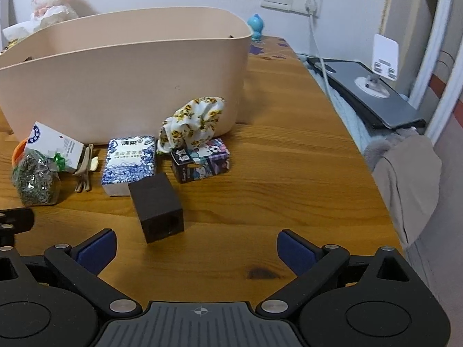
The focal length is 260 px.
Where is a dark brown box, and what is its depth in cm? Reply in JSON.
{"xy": [159, 206], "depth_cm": 18.2}
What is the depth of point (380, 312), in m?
0.05
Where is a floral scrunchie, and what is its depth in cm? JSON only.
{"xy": [194, 120], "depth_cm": 20.9}
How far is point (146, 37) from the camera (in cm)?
35.7
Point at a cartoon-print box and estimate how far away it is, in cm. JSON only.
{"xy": [200, 159], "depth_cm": 23.0}
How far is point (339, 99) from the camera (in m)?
0.51
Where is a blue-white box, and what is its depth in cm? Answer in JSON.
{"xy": [130, 159], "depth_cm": 22.9}
